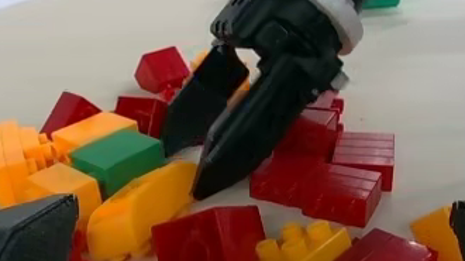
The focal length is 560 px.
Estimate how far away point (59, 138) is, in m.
0.290
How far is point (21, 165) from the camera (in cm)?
26.6
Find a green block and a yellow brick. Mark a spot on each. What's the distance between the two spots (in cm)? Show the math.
Green block: at (124, 155), depth ≈ 27.1 cm
Yellow brick: at (303, 254), depth ≈ 21.7 cm
Offset across the image ≈ 9.0 cm
Depth offset = 27.1 - 21.7 = 5.4 cm
Straight-line distance = √(offset across the image² + depth offset²) = √(9.0² + 5.4²) = 10.5 cm
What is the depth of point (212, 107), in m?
0.335
